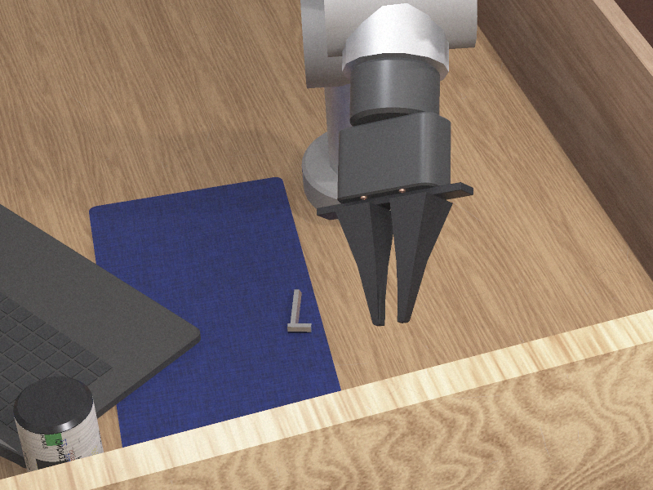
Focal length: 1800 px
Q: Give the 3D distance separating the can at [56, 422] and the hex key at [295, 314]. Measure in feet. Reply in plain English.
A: The direct distance between the can at [56, 422] and the hex key at [295, 314] works out to 1.1 ft.
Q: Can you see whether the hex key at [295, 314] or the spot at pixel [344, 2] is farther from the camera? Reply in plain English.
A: Depth comparison of the hex key at [295, 314] and the spot at pixel [344, 2]: the farther is the hex key at [295, 314].
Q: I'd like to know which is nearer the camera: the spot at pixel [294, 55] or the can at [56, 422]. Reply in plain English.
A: The spot at pixel [294, 55] and the can at [56, 422] differ in depth, and the closer of them is the can at [56, 422].
